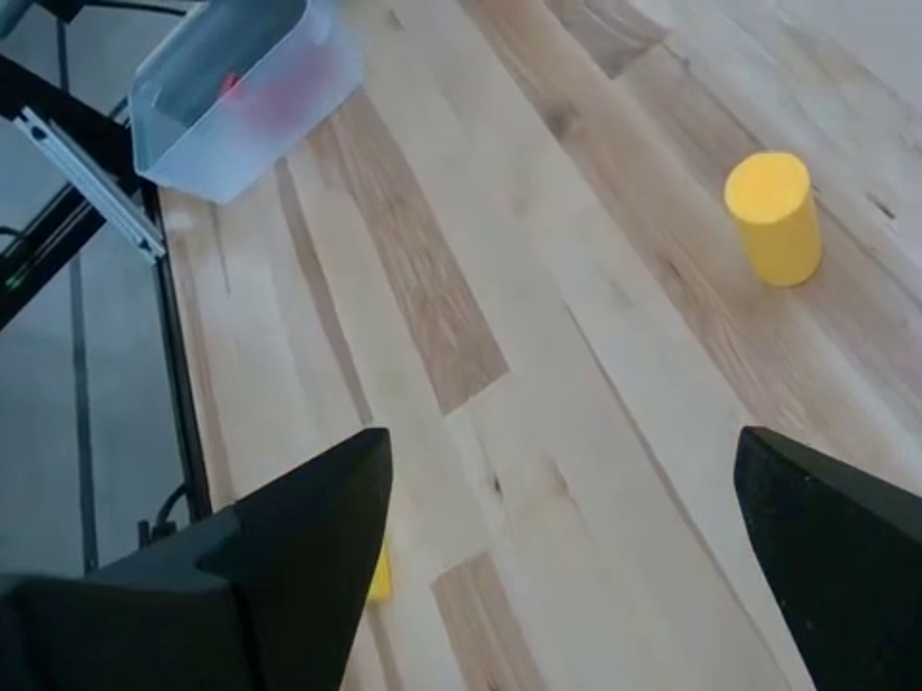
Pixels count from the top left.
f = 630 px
Prompt: 3 inches: is the small yellow wooden cylinder at (771, 200) wider than that?
Response: No.

Prompt: Find the depth of the small yellow wooden cylinder at (771, 200). [inches] Just the number.
Response: 8.9

